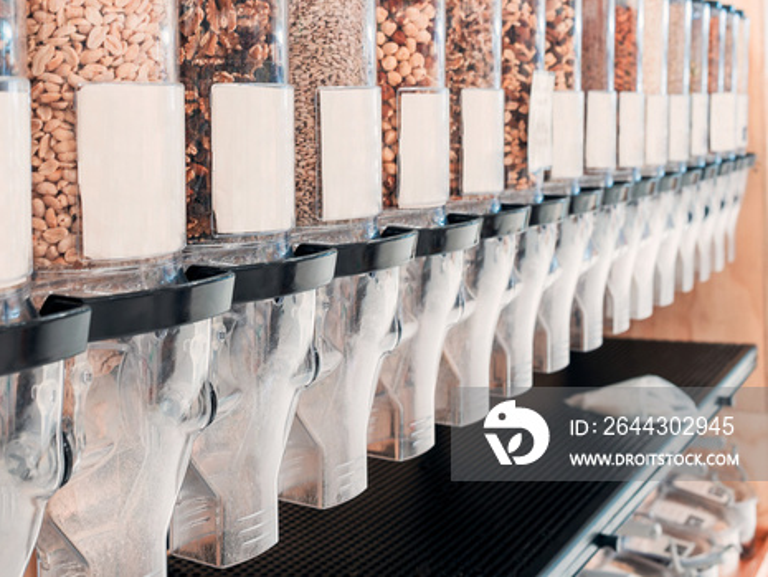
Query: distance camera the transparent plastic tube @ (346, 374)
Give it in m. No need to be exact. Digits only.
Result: 1.8
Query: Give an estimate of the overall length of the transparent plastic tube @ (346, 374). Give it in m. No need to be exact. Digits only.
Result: 0.3
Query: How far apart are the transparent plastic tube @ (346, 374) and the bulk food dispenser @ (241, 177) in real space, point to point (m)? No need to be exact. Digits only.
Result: 0.3
